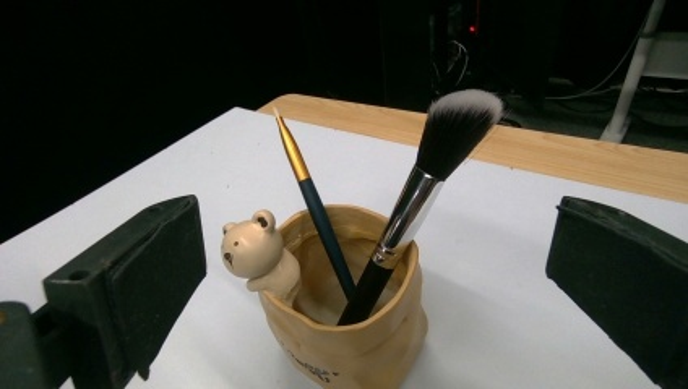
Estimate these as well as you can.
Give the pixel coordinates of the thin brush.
x=313, y=203
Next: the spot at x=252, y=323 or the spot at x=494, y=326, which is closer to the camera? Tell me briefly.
the spot at x=494, y=326
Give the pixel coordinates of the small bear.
x=257, y=250
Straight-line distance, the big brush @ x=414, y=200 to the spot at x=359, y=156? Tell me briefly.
Around 22.2 cm, point to point.
